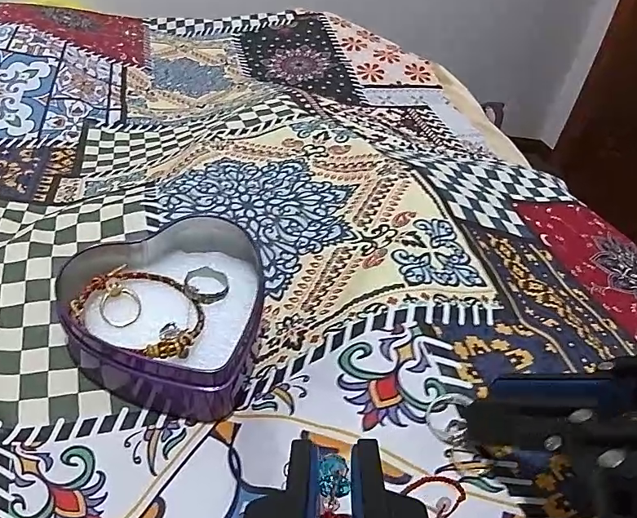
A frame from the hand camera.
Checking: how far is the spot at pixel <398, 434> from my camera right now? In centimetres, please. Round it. 17 cm
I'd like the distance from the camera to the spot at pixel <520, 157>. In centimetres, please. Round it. 65 cm
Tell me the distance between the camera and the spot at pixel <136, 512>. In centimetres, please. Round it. 16 cm
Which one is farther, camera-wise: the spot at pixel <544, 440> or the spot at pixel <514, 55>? the spot at pixel <514, 55>
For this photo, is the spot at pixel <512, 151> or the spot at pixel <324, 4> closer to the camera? the spot at pixel <512, 151>
